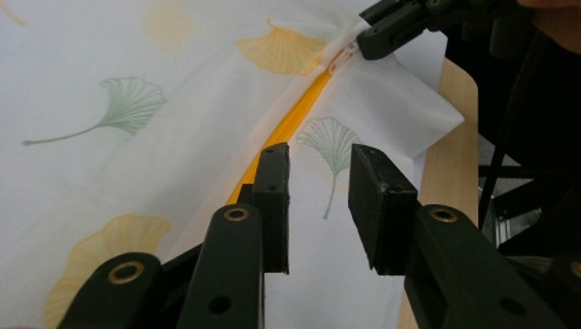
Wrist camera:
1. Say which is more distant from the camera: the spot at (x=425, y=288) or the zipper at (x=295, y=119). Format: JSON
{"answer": "zipper at (x=295, y=119)"}
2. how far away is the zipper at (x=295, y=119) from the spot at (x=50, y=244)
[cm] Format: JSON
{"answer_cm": 14.1}
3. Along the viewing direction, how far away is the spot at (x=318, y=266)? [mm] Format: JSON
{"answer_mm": 157}
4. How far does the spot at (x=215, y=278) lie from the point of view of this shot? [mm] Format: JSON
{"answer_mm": 54}
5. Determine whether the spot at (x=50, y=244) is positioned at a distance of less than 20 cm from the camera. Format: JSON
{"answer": true}
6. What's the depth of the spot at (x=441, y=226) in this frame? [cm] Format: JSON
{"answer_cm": 6.5}
